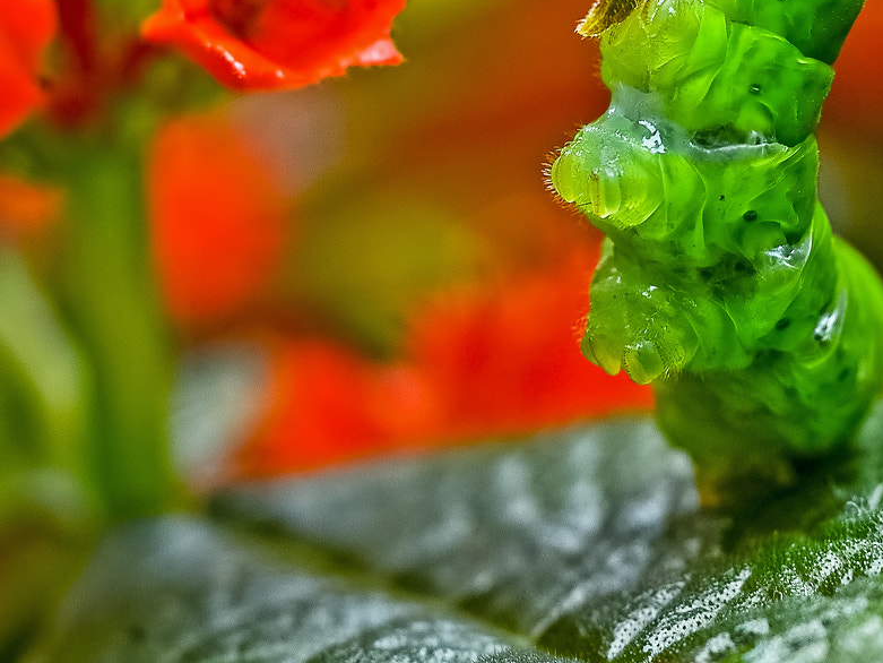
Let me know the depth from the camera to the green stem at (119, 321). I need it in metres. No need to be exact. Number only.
0.14
